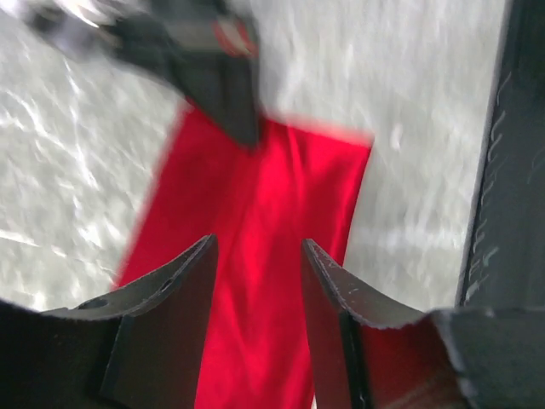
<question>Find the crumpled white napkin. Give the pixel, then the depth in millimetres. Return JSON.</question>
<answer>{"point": null, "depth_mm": null}</answer>
